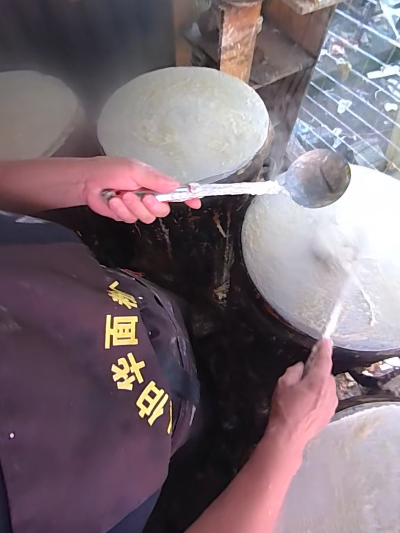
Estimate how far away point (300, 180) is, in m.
0.40
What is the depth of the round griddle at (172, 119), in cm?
69.8
